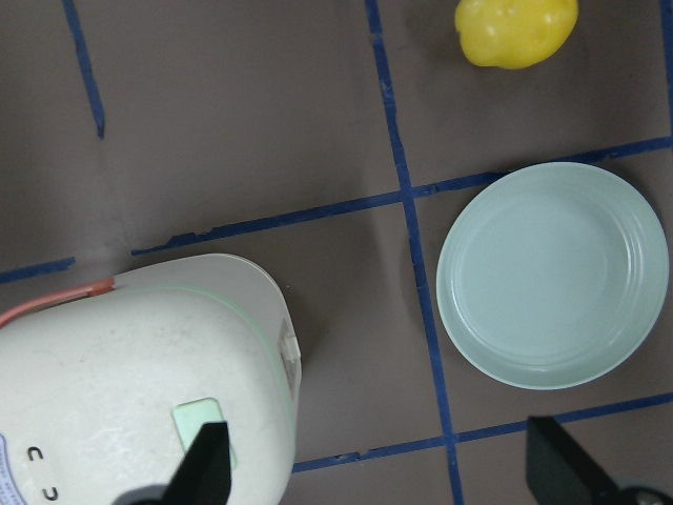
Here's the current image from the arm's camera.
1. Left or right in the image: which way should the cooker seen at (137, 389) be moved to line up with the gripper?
Right
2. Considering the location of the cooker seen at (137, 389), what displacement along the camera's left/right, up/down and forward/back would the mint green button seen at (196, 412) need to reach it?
Left by 3.1 centimeters / up by 1.3 centimeters / back by 0.2 centimeters
